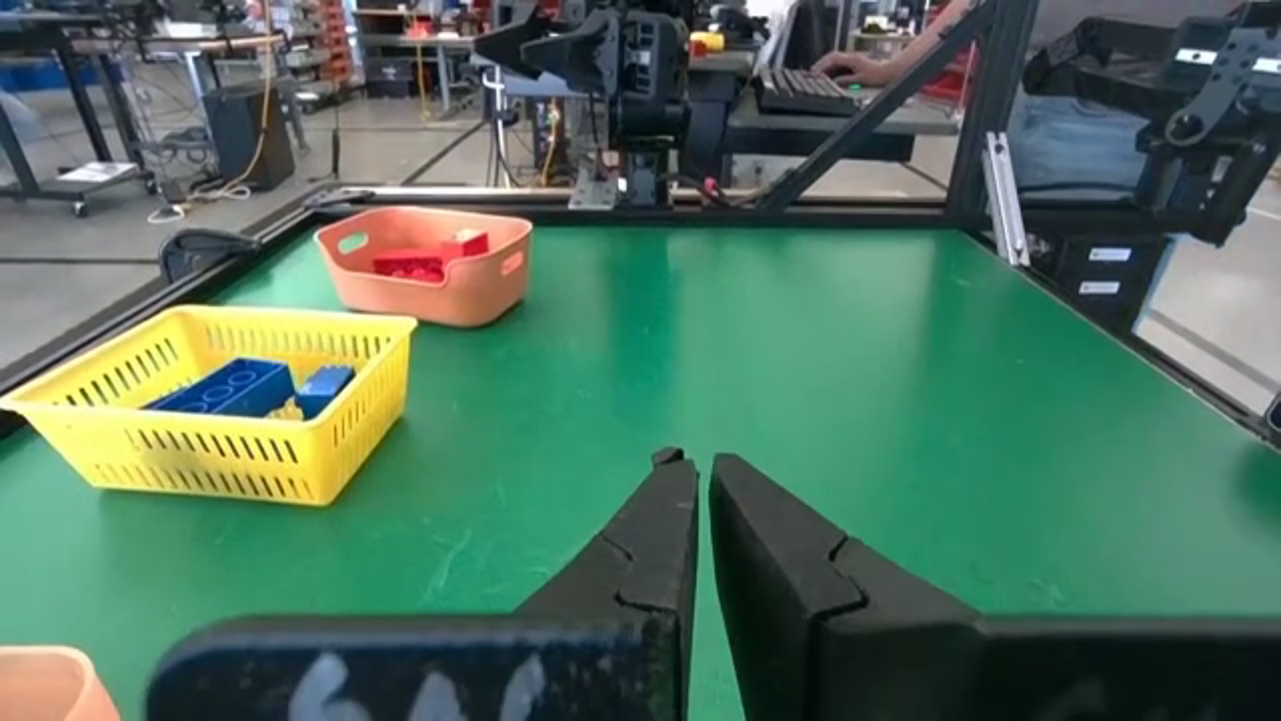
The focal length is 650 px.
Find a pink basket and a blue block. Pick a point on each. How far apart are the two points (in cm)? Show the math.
Pink basket: at (465, 301), depth ≈ 49.0 cm
Blue block: at (317, 387), depth ≈ 35.7 cm
Gap across the image ≈ 7.6 cm
Depth gap = 49.0 - 35.7 = 13.3 cm
Total distance = √(gap across the image² + depth gap²) = √(7.6² + 13.3²) = 15.3 cm
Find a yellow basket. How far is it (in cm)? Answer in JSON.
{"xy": [277, 459], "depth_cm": 30.0}
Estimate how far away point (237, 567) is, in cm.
28.9
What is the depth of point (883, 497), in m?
0.340
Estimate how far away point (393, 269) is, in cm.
54.3
